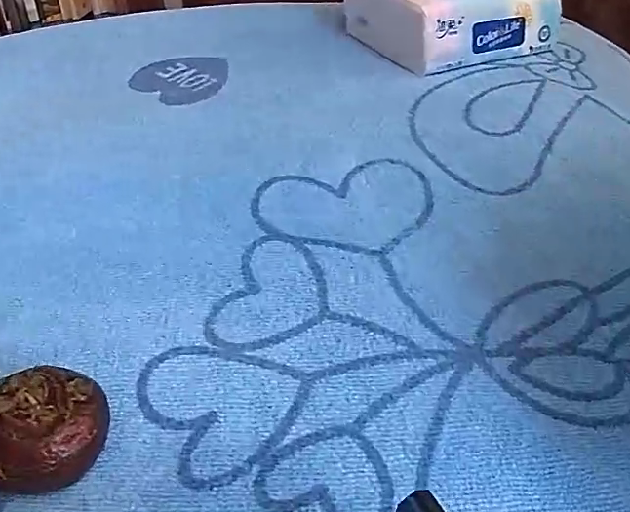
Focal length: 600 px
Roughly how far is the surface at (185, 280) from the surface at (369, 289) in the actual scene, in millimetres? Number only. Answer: 66
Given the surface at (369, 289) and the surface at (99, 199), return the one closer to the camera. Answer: surface at (369, 289)
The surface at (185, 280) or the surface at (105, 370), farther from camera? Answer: surface at (185, 280)
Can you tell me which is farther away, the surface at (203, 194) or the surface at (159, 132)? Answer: surface at (159, 132)
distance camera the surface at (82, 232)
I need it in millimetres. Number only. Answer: 235
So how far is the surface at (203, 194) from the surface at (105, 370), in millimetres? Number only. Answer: 97
